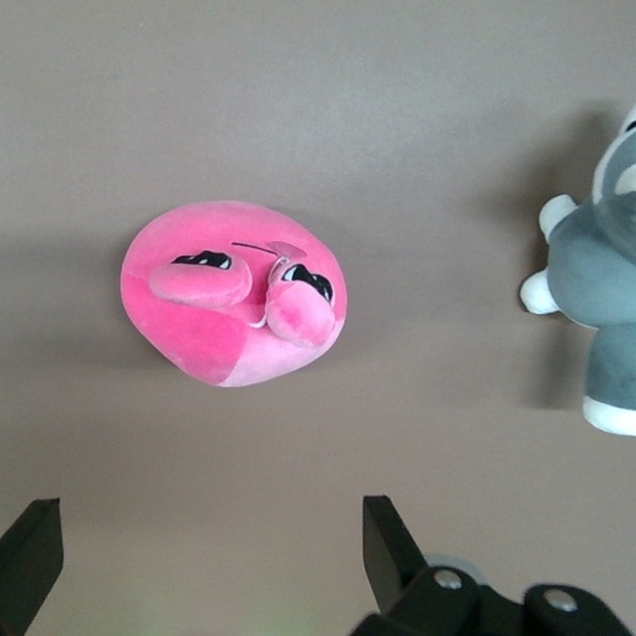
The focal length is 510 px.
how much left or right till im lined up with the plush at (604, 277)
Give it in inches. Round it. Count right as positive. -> 12
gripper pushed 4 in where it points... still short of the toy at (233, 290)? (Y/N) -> Y
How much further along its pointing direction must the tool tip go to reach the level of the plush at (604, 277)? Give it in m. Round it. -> 0.26
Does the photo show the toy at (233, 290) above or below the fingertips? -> above
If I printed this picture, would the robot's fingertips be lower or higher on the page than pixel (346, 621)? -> higher
